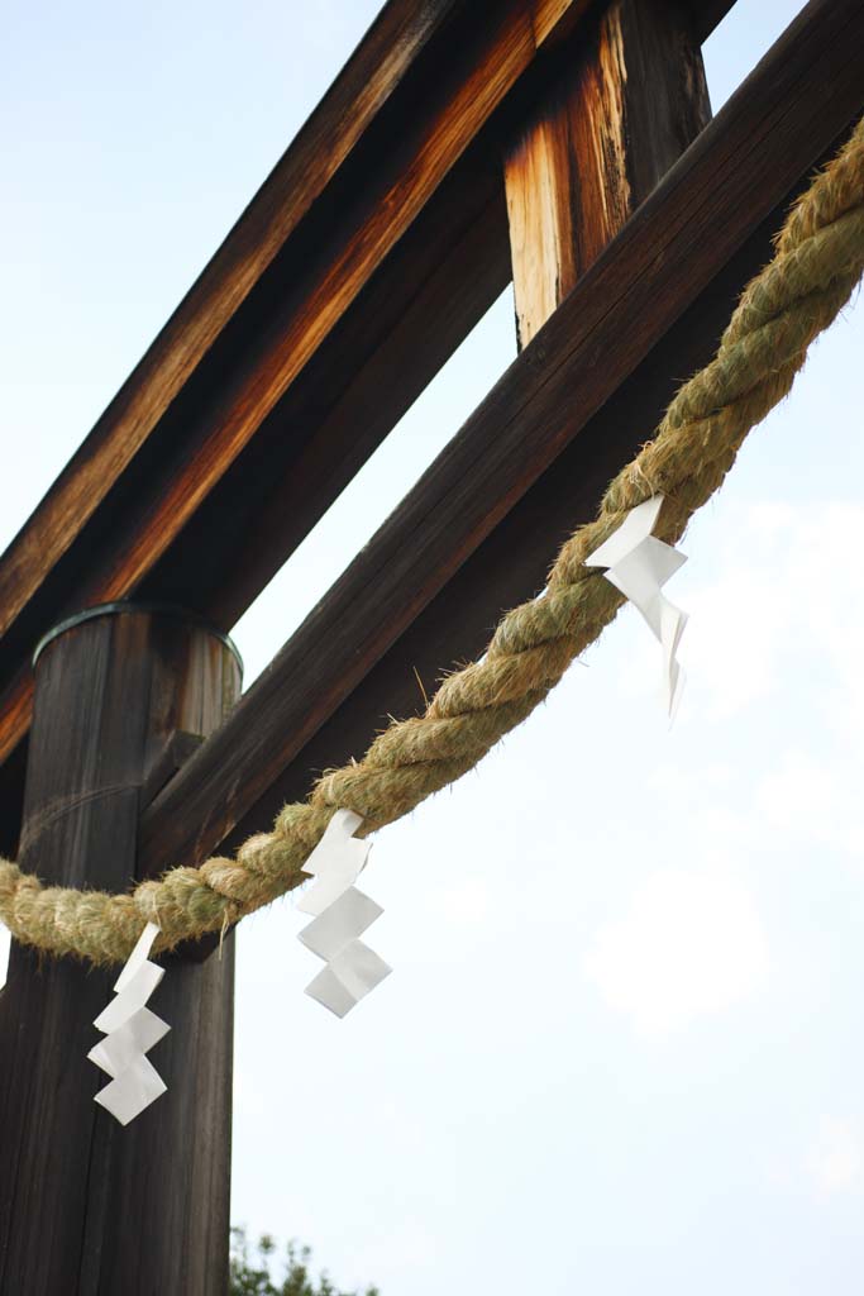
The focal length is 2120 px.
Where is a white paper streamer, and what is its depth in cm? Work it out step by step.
Location: (645, 584)
Edges: (630, 510), (673, 713)
Size in the image = sqrt((673 - 630)**2 + (713 - 510)**2) = 208 px
True size ~ 34.0 cm
Depth = focal length * true size / size in the image = 2120 * 34.0 / 208 = 346.5 cm
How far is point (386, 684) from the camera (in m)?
4.51
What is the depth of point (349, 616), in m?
4.51
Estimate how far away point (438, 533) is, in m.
4.25
